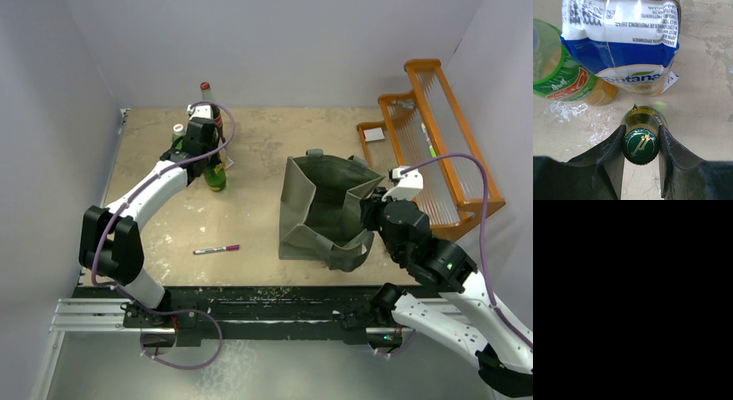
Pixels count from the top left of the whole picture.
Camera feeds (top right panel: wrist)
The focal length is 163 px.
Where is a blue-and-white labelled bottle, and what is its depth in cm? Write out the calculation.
Pixel: (629, 41)
Edge pixels: (565, 47), (679, 47)
Size in pixels = 679 - 565 = 114 px
True size: about 5.7 cm
Distance from the camera = focal length * true size / size in pixels = 163 * 5.7 / 114 = 8.2 cm
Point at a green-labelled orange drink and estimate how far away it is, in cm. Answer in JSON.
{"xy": [554, 70], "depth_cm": 11.4}
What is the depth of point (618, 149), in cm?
8.9
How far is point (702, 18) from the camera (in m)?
0.319
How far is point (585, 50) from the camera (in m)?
0.083
